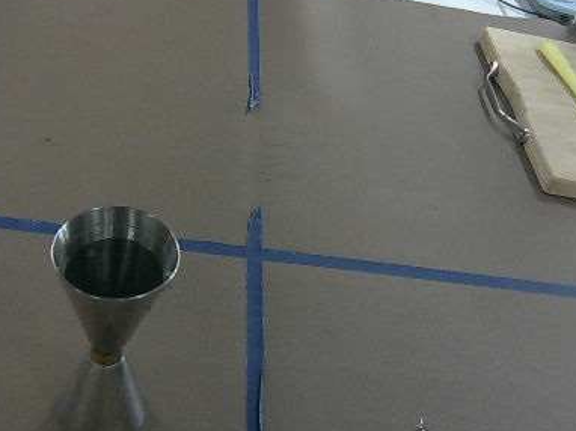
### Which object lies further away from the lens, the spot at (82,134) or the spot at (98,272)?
It would be the spot at (82,134).

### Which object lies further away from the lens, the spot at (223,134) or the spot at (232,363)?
It would be the spot at (223,134).

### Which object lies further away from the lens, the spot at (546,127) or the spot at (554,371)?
It would be the spot at (546,127).

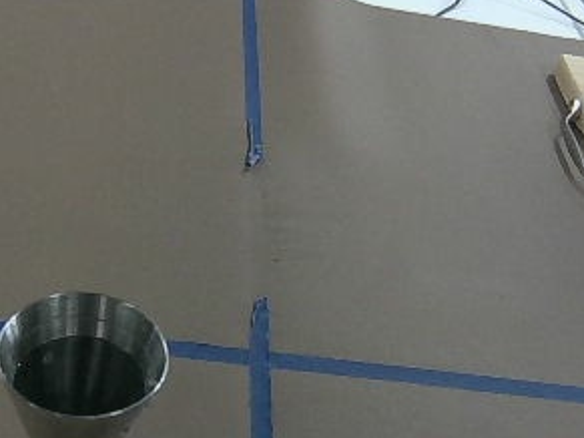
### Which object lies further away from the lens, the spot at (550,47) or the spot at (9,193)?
It would be the spot at (550,47).

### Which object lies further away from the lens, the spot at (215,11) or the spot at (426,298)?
It would be the spot at (215,11).

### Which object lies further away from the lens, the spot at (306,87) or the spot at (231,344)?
It would be the spot at (306,87).

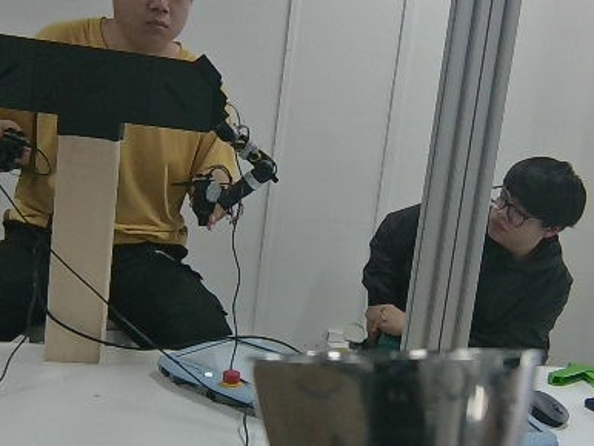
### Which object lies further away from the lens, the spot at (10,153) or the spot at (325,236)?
It would be the spot at (325,236).

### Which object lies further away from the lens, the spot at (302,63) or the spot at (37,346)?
It would be the spot at (302,63).

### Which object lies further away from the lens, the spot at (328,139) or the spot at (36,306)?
It would be the spot at (328,139).

